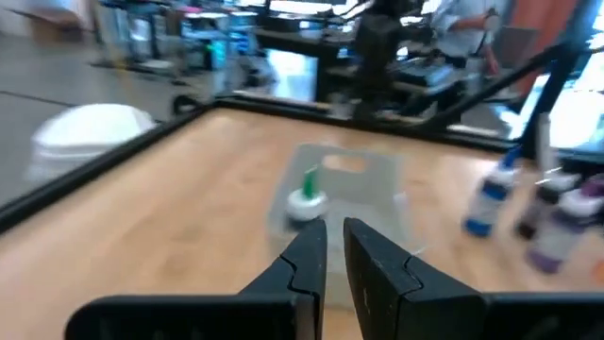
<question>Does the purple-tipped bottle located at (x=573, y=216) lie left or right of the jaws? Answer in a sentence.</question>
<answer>The side of the gripper that the purple-tipped bottle located at (x=573, y=216) is on is the right.</answer>
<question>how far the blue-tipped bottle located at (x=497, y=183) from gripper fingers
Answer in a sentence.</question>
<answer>The blue-tipped bottle located at (x=497, y=183) lies roughly 13.5 inches from the fingertips.</answer>
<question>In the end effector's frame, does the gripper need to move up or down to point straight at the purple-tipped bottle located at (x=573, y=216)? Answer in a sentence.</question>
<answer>For pointing at the purple-tipped bottle located at (x=573, y=216), the required vertical shift in the tool frame is down.</answer>
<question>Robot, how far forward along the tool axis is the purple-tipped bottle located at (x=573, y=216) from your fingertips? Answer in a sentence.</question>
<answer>The approach-axis offset between the TCP and the purple-tipped bottle located at (x=573, y=216) is 7.5 inches.</answer>
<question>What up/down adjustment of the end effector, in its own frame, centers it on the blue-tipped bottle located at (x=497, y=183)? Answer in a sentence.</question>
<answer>The gripper's vertical error to the blue-tipped bottle located at (x=497, y=183), expressed in its own frame, is 3.2 inches down.</answer>
